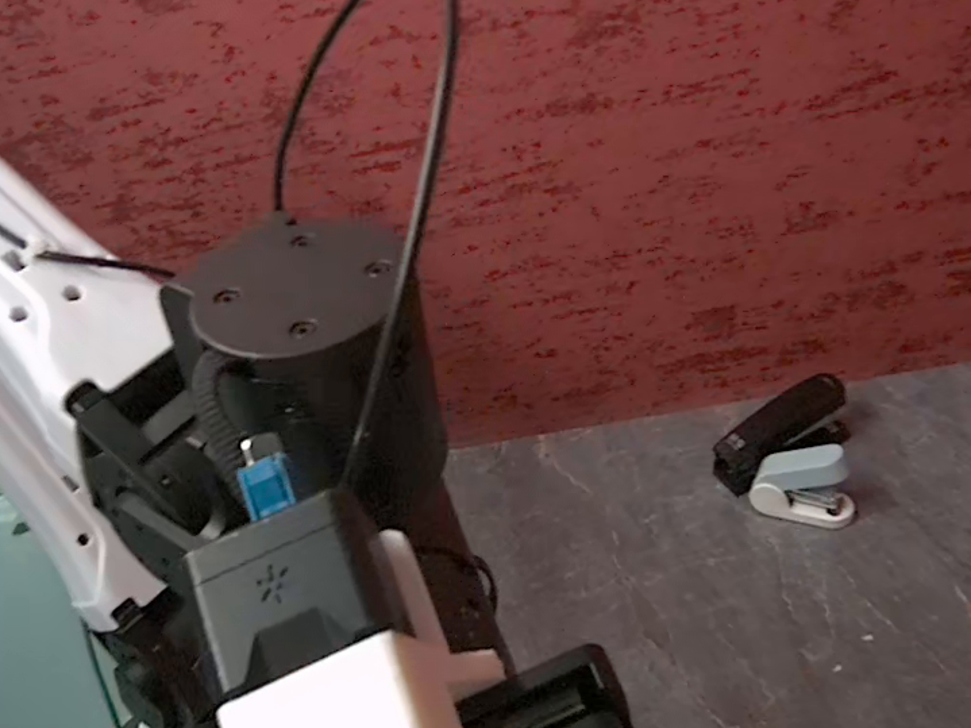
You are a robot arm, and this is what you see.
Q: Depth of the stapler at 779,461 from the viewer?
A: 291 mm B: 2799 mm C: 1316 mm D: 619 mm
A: D: 619 mm
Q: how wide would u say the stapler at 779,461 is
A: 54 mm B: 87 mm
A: B: 87 mm
